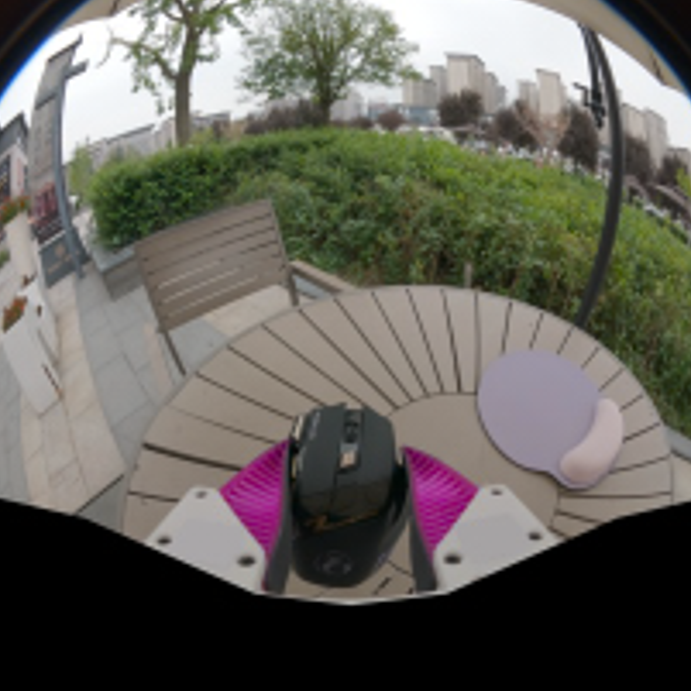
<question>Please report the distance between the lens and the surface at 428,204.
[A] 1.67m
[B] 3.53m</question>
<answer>A</answer>
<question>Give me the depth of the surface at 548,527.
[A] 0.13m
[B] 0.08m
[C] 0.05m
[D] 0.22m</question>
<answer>D</answer>
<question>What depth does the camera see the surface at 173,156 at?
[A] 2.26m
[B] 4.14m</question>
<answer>A</answer>
